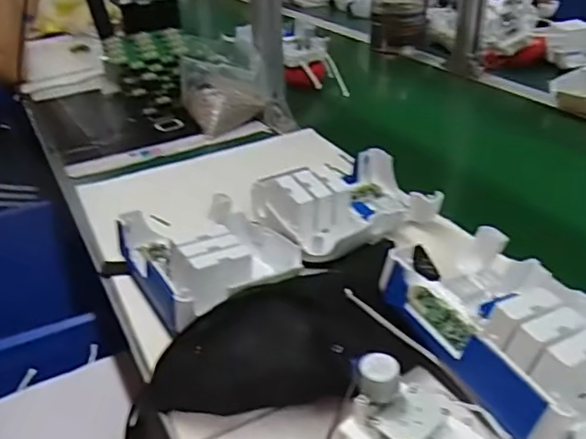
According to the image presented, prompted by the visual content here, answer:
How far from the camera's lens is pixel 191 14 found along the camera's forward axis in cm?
276.3

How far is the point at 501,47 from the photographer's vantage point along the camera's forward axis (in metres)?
1.18

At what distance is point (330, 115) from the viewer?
113.1 centimetres

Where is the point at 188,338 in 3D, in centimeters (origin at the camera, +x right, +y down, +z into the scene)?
(-8.7, 9.9, 47.8)

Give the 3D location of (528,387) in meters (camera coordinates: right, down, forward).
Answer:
(0.161, 0.115, 0.399)

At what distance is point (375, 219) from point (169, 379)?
0.907 ft

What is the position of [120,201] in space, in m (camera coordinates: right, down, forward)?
(-0.226, -0.024, 0.746)

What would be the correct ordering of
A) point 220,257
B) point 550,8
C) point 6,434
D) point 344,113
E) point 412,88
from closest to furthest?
point 220,257
point 6,434
point 344,113
point 550,8
point 412,88

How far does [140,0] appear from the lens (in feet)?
4.02

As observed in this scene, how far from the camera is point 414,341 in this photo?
0.48m

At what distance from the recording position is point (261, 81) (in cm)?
94.7

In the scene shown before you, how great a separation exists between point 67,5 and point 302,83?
3.069 ft

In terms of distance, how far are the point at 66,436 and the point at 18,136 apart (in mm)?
1042

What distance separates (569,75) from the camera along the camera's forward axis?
1.00m

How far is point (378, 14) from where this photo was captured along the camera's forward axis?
133.5 centimetres

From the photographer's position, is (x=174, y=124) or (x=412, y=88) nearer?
(x=174, y=124)

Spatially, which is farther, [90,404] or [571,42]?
[571,42]

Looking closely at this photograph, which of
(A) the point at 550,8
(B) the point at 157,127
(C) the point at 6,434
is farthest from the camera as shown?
(A) the point at 550,8

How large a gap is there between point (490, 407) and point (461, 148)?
977mm

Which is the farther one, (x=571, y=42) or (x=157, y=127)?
(x=571, y=42)

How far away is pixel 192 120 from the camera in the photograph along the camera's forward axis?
3.229ft

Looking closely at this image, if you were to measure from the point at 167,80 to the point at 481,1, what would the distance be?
0.61m

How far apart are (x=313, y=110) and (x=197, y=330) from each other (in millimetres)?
718
